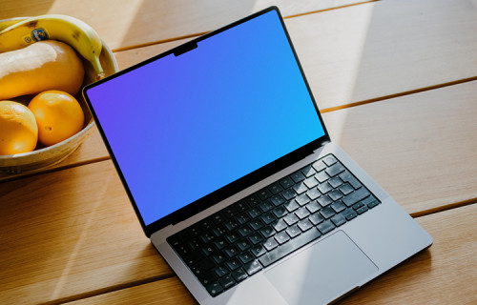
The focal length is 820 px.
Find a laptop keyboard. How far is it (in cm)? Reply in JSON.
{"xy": [272, 223], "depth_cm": 115.4}
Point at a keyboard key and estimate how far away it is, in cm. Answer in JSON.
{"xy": [288, 247], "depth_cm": 113.0}
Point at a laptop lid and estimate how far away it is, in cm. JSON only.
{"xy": [207, 119], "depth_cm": 118.3}
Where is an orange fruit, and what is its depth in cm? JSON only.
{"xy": [56, 116], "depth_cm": 118.6}
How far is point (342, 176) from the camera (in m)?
1.206
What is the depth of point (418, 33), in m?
1.442
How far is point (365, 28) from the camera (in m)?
1.469
